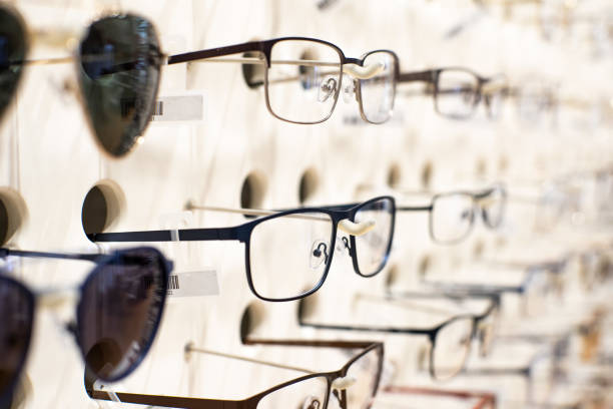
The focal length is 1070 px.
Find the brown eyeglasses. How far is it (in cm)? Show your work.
Position in the image: (310, 77)
Endpoints: (171, 55), (394, 91)
Apparent span = sqrt((394 - 171)**2 + (91 - 55)**2) = 226 px
Actual span ~ 10.7 cm
Distance = focal length * actual span / apparent span = 1070 * 10.7 / 226 = 50.7 cm
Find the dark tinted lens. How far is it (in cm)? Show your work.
Position in the image: (119, 79)
Endpoints: (117, 155), (122, 15)
Apparent span = sqrt((122 - 117)**2 + (155 - 15)**2) = 140 px
Actual span ~ 5.6 cm
Distance = focal length * actual span / apparent span = 1070 * 5.6 / 140 = 42.8 cm
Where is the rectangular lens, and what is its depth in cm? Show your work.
Position in the image: (289, 254)
Endpoints: (256, 294), (325, 214)
Apparent span = sqrt((325 - 256)**2 + (294 - 214)**2) = 106 px
Actual span ~ 5.0 cm
Distance = focal length * actual span / apparent span = 1070 * 5.0 / 106 = 50.5 cm
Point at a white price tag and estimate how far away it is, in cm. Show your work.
Position in the image: (193, 284)
Endpoints: (168, 286), (217, 282)
Apparent span = sqrt((217 - 168)**2 + (286 - 282)**2) = 49 px
Actual span ~ 2.1 cm
Distance = focal length * actual span / apparent span = 1070 * 2.1 / 49 = 45.9 cm
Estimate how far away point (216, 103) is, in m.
0.538
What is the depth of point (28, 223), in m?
0.445
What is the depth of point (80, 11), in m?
0.453
